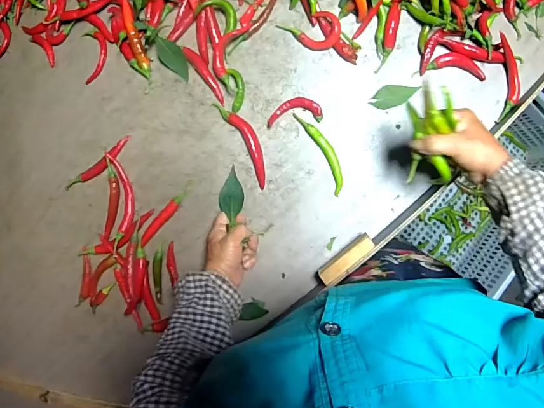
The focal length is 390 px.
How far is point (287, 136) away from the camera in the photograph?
58.9 cm

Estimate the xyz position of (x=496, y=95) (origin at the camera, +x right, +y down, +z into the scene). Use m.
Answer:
(0.362, -0.168, 0.540)

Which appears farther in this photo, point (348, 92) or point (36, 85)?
point (36, 85)

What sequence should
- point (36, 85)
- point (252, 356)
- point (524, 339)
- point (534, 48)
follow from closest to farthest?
point (524, 339) → point (252, 356) → point (534, 48) → point (36, 85)

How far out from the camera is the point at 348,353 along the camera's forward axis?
0.25 meters

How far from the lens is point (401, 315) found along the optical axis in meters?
0.27

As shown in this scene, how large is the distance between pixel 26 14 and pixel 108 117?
33.6cm

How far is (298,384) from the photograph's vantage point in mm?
245

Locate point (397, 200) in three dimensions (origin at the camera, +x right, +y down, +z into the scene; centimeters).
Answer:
(19.1, -0.2, 57.8)

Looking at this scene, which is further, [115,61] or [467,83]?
[115,61]

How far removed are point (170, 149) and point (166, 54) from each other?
15.6cm

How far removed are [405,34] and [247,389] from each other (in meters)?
0.54

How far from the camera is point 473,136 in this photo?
0.39 metres

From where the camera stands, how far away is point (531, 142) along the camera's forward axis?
45.40 inches

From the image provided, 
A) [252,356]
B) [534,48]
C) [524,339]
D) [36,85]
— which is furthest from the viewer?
[36,85]

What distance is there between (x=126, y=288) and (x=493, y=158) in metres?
0.58

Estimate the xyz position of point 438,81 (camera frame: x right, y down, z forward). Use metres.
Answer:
(0.258, -0.186, 0.546)

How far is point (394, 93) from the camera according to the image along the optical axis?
561mm

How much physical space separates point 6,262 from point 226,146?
0.53m

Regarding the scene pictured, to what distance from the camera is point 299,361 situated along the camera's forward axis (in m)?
0.26

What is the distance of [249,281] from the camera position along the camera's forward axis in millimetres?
621

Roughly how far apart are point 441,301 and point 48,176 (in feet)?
2.21
